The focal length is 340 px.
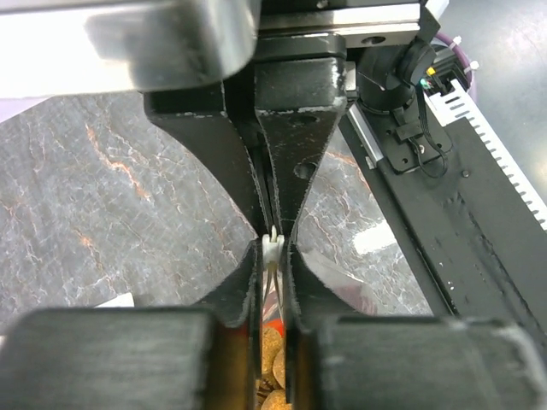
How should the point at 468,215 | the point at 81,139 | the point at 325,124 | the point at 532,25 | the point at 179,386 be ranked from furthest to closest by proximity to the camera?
the point at 81,139, the point at 532,25, the point at 468,215, the point at 325,124, the point at 179,386

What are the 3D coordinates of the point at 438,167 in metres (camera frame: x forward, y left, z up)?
(0.370, -0.178, 0.043)

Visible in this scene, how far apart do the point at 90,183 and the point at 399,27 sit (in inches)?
19.54

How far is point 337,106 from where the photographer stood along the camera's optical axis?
79 mm

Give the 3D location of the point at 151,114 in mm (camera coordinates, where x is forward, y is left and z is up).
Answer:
(82, 31, 23)

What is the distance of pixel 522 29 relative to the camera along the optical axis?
1.300ft

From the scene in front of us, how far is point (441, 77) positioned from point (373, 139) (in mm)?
115

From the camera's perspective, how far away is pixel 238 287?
0.305 ft

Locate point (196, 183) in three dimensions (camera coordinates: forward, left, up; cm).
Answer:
(43.7, 10.7, 3.0)

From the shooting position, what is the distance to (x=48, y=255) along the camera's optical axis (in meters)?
0.458

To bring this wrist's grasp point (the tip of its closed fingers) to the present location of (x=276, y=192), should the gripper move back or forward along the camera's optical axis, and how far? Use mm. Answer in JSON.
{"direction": "back", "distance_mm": 23}

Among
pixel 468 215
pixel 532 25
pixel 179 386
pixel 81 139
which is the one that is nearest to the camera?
pixel 179 386

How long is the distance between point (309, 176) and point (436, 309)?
0.287m

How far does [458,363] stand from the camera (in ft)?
0.100

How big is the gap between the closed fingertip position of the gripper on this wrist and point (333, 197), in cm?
25.2

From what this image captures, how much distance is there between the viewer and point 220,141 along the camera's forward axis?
97 mm

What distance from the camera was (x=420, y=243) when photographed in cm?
35.6

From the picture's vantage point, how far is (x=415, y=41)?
280 mm

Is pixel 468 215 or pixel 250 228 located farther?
pixel 250 228

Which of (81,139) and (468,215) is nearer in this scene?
(468,215)

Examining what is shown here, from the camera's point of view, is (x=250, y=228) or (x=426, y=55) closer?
(x=426, y=55)

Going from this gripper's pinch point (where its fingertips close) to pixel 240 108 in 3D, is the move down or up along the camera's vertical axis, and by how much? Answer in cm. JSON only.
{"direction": "up", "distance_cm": 4.6}

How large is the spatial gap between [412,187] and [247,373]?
14.00 inches

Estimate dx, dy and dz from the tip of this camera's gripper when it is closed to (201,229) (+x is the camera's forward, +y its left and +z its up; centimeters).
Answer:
(26.8, 9.4, -1.0)

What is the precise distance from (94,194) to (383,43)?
47.9 centimetres

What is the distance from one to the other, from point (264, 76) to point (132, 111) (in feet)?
1.580

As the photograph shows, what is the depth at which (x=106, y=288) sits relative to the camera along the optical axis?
42.4cm
